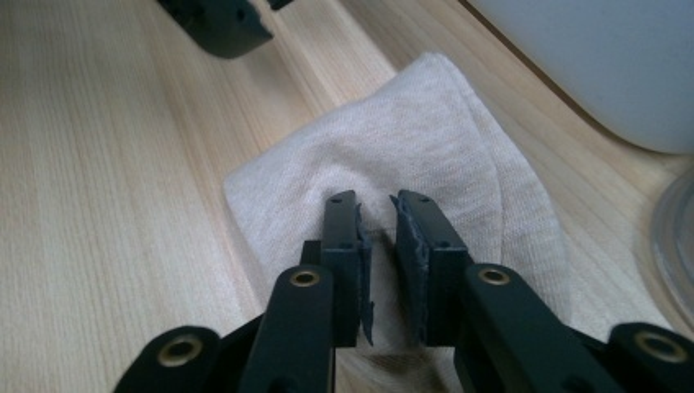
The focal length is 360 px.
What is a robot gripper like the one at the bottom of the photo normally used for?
It is normally used for grasping and holding objects.

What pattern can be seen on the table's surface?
Light wood grain

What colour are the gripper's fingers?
The gripper's fingers are black.

I'd like the distance from the camera to pixel (545,81). Tell me briefly.
14.0 centimeters from the camera.

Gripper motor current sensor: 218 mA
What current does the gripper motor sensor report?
The gripper motor current sensor reports 218 mA.

